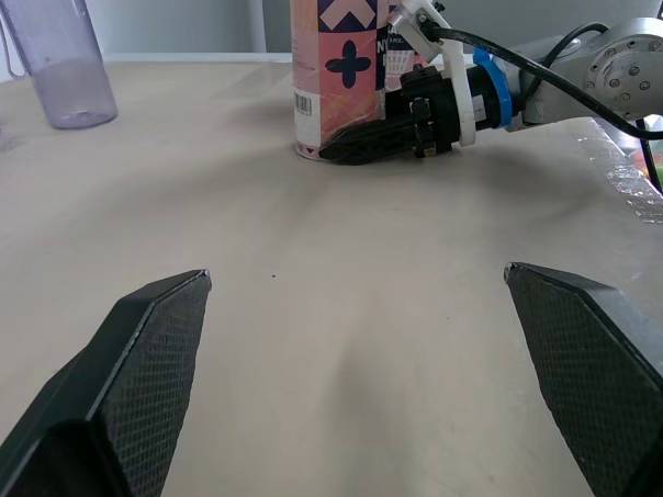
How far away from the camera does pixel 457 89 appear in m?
0.30

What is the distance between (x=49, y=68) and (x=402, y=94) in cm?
33.3

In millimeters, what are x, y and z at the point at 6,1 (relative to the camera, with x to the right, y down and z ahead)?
(-282, -214, 370)

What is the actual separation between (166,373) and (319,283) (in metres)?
0.14

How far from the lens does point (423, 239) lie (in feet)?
0.80

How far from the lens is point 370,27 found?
0.958 feet

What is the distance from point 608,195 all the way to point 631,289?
0.11 m

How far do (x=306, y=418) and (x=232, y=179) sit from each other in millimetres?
220

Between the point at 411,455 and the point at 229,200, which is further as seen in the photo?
the point at 229,200

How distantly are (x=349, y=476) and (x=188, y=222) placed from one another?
19.0 cm

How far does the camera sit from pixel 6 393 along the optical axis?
0.16 meters

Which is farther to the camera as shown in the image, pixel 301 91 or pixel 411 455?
pixel 301 91

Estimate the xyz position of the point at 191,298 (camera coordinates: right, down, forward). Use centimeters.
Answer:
(-3.0, 1.1, 9.3)

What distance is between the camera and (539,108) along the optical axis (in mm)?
305

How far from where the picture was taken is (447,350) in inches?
6.76

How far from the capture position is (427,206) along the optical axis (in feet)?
0.90

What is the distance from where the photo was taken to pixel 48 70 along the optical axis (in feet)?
1.32

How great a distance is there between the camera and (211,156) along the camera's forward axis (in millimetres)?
370

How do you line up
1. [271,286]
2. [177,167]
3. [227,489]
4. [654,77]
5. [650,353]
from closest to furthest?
[650,353] → [227,489] → [271,286] → [654,77] → [177,167]

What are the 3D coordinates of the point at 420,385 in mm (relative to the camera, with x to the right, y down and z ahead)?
(33, 50, 158)

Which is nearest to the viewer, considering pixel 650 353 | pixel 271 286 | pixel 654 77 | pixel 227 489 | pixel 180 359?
pixel 650 353

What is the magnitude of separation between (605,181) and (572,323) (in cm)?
27.8

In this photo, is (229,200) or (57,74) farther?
(57,74)
